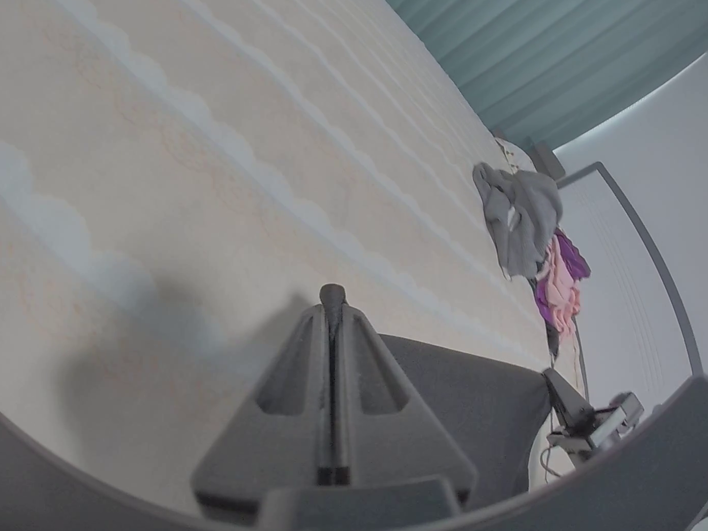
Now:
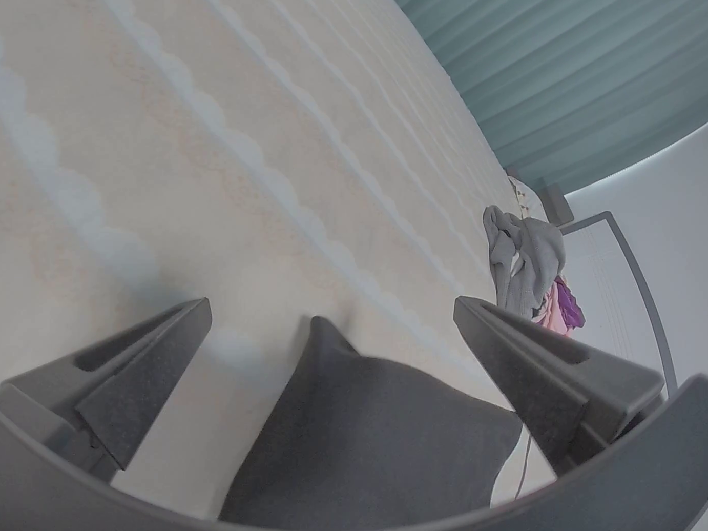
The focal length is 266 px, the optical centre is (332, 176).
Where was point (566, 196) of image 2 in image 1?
[555, 152]
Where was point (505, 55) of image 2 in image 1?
[478, 16]
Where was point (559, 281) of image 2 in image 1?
[559, 233]
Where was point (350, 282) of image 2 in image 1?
[326, 243]
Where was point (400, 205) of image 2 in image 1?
[379, 161]
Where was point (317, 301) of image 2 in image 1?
[288, 266]
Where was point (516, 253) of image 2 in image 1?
[511, 207]
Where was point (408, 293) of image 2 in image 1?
[398, 253]
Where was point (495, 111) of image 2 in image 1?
[473, 74]
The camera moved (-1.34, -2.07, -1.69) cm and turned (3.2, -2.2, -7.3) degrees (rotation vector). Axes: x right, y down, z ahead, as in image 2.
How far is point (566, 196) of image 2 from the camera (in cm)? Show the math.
Same point in image 1: (555, 152)
Lens distortion: too large to triangulate
Depth ≈ 134.9 cm
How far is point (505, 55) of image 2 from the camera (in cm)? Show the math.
Same point in image 1: (478, 16)
Lens distortion: too large to triangulate
Depth ≈ 115.1 cm
